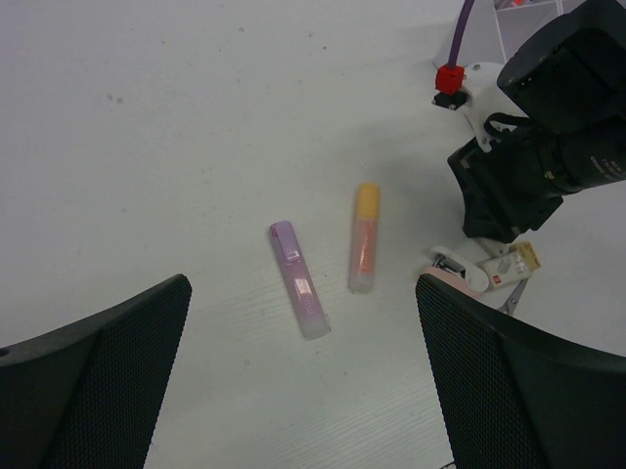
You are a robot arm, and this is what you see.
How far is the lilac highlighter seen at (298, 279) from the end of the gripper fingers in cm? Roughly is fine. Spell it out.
Twenty-two centimetres.
